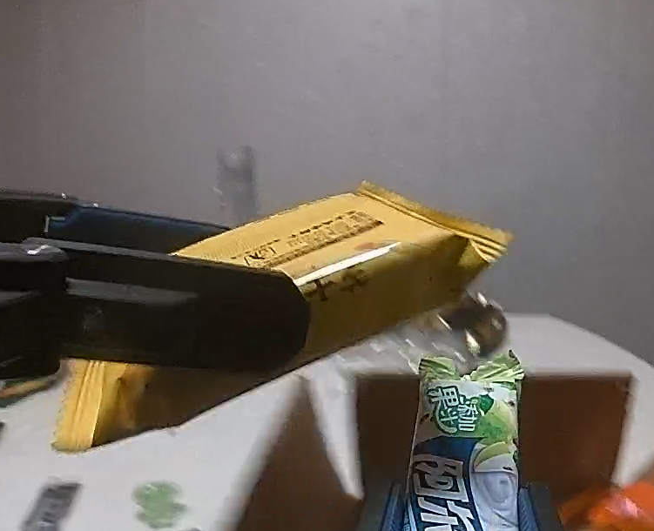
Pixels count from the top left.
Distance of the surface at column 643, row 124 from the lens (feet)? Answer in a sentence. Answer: The surface at column 643, row 124 sits 3.6 feet from the camera.
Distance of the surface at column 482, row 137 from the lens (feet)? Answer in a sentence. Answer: The surface at column 482, row 137 sits 4.0 feet from the camera.
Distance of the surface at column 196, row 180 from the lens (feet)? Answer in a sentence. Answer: The surface at column 196, row 180 sits 4.6 feet from the camera.
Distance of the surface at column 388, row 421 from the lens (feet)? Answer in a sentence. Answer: The surface at column 388, row 421 sits 0.8 feet from the camera.
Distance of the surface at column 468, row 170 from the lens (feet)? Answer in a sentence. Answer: The surface at column 468, row 170 sits 4.0 feet from the camera.
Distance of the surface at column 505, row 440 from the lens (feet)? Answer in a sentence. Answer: The surface at column 505, row 440 sits 0.4 feet from the camera.
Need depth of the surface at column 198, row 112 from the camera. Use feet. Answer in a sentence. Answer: The surface at column 198, row 112 has a depth from the camera of 4.4 feet.
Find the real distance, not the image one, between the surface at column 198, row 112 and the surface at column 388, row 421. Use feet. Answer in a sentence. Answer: Taking depth into account, the surface at column 198, row 112 and the surface at column 388, row 421 are 4.2 feet apart.
